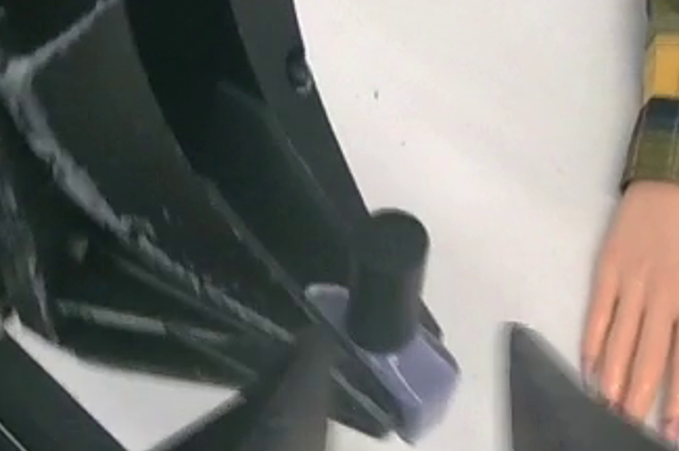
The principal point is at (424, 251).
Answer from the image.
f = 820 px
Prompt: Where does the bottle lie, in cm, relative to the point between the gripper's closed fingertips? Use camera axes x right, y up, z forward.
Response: (-0.8, 0.5, 1.4)

